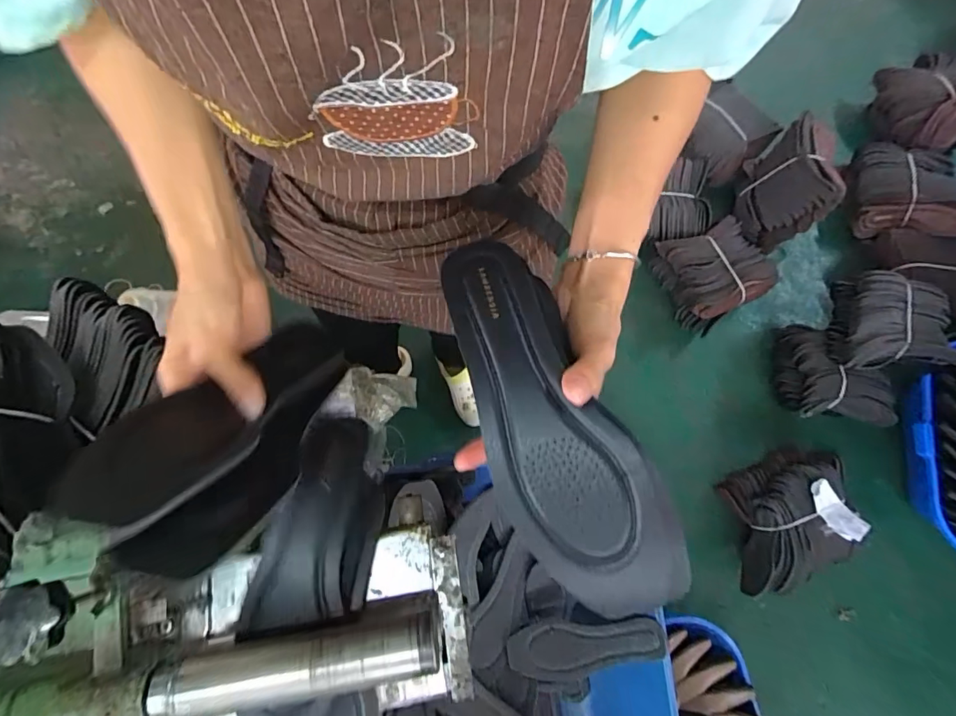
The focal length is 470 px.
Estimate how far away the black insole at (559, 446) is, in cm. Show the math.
Endpoints: (444, 260), (651, 612)
Physical size ≈ 23.3 cm
Size in pixels = √((651 − 444)² + (612 − 260)²) = 408 px
Distance = focal length × physical size / size in pixels = 470 × 23.3 / 408 = 26.8 cm
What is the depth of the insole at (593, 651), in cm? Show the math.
Endpoints: (506, 651), (665, 647)
Physical size ≈ 22.9 cm
Size in pixels = √((665 − 506)² + (651 − 647)²) = 159 px
Distance = focal length × physical size / size in pixels = 470 × 22.9 / 159 = 67.7 cm
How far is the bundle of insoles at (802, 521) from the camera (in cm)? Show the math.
Endpoints: (739, 585), (871, 526)
Physical size ≈ 35.0 cm
Size in pixels = √((871 − 739)² + (585 − 526)²) = 145 px
Distance = focal length × physical size / size in pixels = 470 × 35.0 / 145 = 113.4 cm
